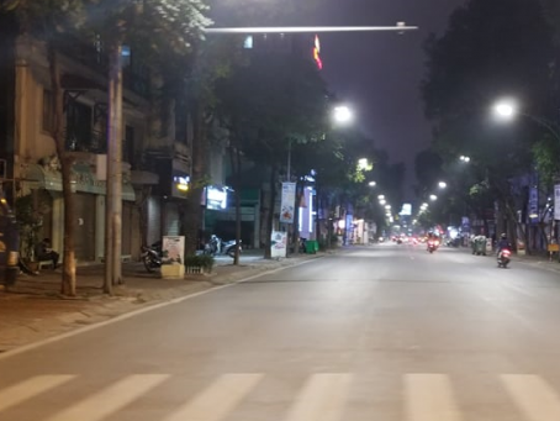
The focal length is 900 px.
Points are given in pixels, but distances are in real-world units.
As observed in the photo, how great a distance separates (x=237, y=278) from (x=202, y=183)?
3608mm

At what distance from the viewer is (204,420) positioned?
826cm

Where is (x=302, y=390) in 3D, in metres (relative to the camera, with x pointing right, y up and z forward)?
(0.25, -1.94, 9.64)

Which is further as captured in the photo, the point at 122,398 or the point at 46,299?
the point at 46,299

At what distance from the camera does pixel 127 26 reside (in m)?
19.6

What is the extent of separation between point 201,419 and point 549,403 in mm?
3474

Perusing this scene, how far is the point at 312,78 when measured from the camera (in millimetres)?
44644

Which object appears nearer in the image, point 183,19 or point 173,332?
point 173,332

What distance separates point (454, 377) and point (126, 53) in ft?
108

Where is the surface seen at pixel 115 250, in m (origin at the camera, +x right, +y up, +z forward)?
(-3.91, -0.95, 21.87)

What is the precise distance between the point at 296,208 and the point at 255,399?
44.3 metres

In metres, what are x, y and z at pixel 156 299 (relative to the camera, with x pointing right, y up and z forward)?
(-3.05, -2.20, 22.52)

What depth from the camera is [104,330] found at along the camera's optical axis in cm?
1581

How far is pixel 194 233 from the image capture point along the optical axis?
33690 mm

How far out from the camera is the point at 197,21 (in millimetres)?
19335

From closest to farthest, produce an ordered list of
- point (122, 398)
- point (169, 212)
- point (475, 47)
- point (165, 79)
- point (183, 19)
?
point (122, 398)
point (183, 19)
point (165, 79)
point (169, 212)
point (475, 47)

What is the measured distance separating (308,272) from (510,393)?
27.4 m

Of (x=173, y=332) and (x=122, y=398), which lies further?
(x=173, y=332)

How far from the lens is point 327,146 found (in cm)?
5396

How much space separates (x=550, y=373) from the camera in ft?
34.8

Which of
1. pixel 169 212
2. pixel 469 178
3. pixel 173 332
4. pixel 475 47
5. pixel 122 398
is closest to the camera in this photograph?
pixel 122 398

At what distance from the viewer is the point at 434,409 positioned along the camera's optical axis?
8.60 m

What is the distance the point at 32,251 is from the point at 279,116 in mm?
16053
